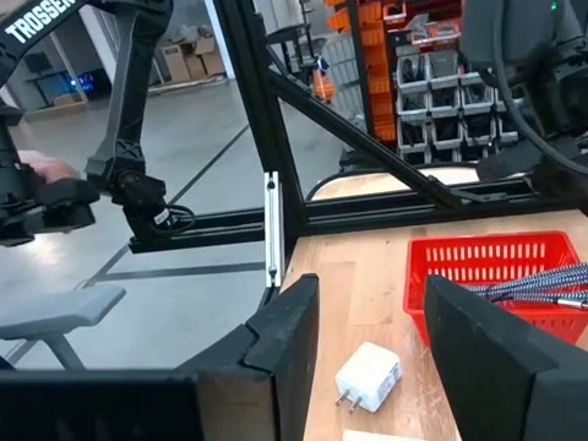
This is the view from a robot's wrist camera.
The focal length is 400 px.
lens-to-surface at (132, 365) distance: 163.0 cm
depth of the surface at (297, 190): 55.8 cm
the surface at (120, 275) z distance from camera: 229.2 cm
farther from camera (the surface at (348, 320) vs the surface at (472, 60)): the surface at (348, 320)
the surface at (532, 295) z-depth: 31.1 cm
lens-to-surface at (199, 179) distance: 311.4 cm
